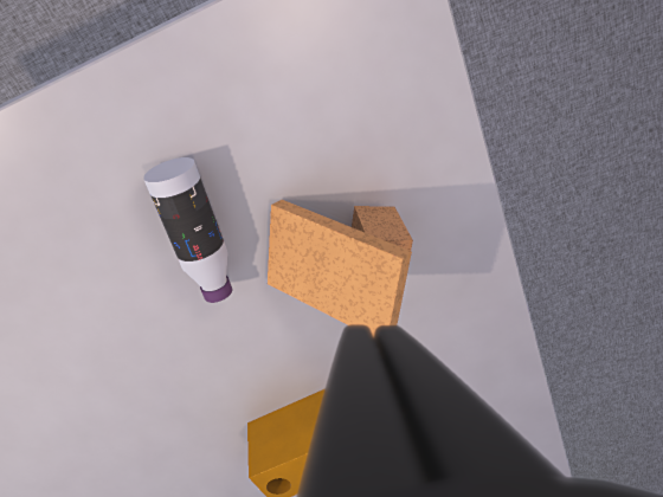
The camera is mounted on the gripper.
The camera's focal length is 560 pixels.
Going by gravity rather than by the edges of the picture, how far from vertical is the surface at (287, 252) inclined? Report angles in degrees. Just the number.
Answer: 47
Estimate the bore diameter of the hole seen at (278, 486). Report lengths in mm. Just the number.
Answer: 29
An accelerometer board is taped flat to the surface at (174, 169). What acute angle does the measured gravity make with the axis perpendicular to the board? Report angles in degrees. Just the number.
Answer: 90
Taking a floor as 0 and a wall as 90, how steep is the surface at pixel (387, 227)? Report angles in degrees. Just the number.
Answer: 90
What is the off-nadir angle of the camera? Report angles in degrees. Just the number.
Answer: 32
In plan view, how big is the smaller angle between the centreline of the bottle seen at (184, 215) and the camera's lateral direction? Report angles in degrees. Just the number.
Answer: 78
